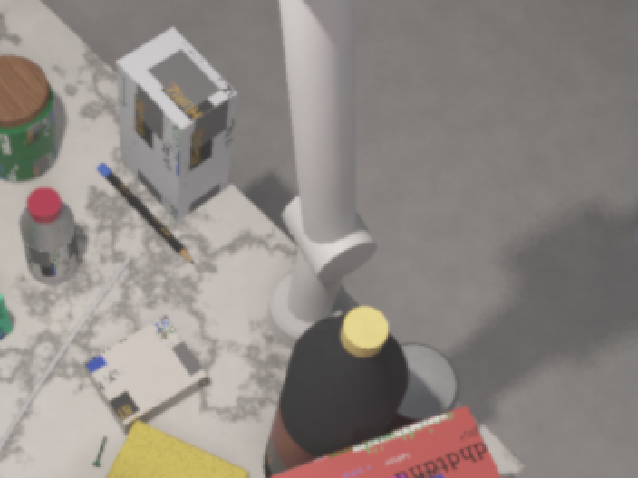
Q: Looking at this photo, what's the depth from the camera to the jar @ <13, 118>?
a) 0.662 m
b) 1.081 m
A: b)
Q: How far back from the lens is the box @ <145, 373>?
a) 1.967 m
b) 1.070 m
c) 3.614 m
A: b)
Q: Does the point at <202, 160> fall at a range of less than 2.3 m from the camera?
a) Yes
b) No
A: a)
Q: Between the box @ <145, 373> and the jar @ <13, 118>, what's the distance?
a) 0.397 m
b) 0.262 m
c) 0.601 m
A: b)
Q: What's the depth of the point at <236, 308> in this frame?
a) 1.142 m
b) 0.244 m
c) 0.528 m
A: a)
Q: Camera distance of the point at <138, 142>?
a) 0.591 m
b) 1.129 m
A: b)
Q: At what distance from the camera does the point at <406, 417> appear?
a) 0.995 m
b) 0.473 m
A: a)
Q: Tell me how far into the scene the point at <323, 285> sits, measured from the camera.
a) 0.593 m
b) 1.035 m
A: b)
